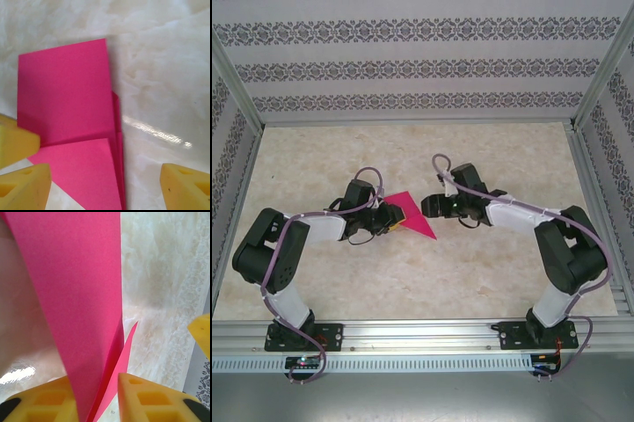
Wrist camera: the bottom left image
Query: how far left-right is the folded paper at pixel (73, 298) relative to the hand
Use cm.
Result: 1.6 cm left.
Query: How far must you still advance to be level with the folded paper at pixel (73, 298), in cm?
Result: 2.1 cm ahead.
